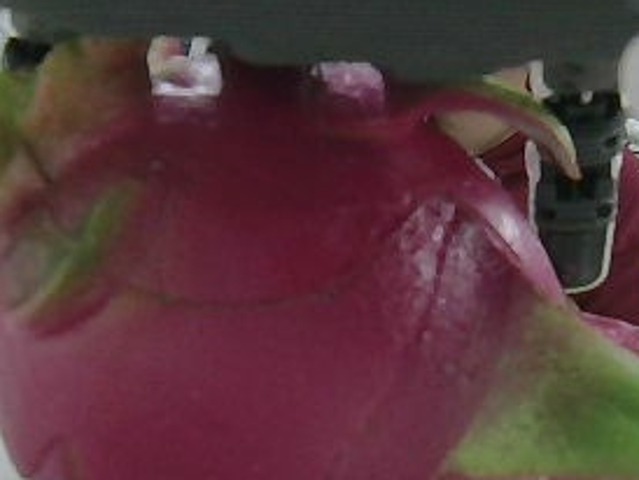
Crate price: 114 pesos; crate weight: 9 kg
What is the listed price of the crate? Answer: 114 pesos
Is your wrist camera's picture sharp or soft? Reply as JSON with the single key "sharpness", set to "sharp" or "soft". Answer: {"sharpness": "soft"}
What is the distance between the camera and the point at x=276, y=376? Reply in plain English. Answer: The depth of the point at x=276, y=376 is 15.6 cm.
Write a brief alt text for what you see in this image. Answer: Close-up of a pink dragon fruit with green-tipped scales
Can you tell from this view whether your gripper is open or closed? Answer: No, the fruit fills most of the view and too little of the gripper can be seen to tell.
